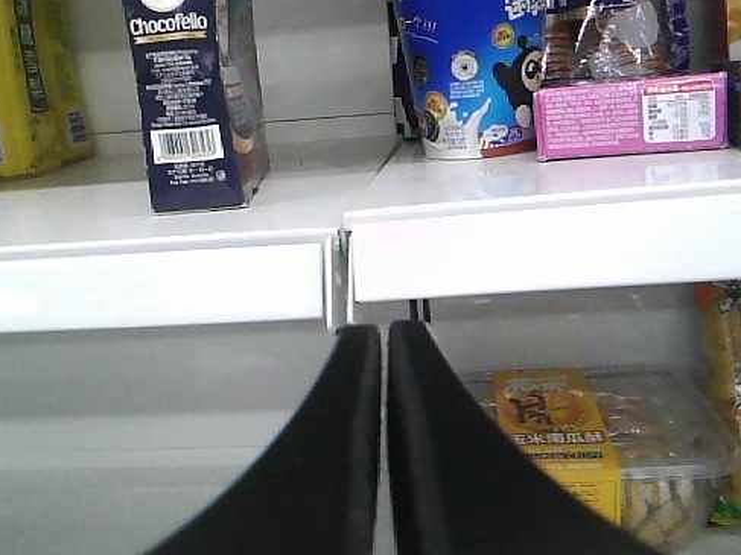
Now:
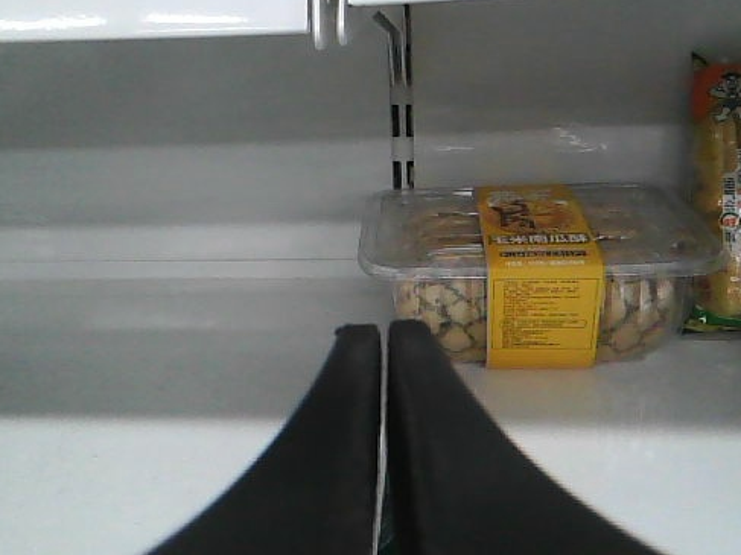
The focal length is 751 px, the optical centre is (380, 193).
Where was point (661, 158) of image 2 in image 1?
[673, 342]
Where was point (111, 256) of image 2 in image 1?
[142, 444]
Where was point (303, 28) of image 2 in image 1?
[317, 314]
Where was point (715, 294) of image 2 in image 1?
[738, 485]
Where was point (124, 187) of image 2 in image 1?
[156, 376]
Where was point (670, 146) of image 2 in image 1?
[680, 330]
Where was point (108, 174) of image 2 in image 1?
[142, 364]
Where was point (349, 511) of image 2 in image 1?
on the gripper
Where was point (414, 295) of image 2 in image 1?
hidden
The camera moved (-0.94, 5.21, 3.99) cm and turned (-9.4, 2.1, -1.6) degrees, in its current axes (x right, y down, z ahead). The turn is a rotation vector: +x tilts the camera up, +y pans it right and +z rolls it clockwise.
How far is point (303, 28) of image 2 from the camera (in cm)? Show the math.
In image 1: (317, 314)
Lens distortion: small
Without the rotation = (317, 314) rotated by (9.4, -2.1, 1.6) degrees = (288, 188)
Disparity in y = 188 - 28 = 160 px
Pixels from centre = 188 - 193 = -5 px
Depth = (focal length × move down - pixels from centre × move ahead) / disparity = (751 × 5.21 - (-5) × 3.99) / 160 = (3912.71 - (-19.95)) / 160 = 3932.66 / 160 = 24.6 cm
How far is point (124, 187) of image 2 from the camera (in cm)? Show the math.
In image 1: (156, 376)
Lens distortion: small
Without the rotation = (156, 376) rotated by (9.4, -2.1, 1.6) degrees = (128, 244)
Disparity in y = 244 - 187 = 57 px
Pixels from centre = 244 - 193 = 51 px
Depth = (focal length × move down - pixels from centre × move ahead) / disparity = (751 × 5.21 - 51 × 3.99) / 57 = (3912.71 - 203.49) / 57 = 3709.22 / 57 = 65.1 cm
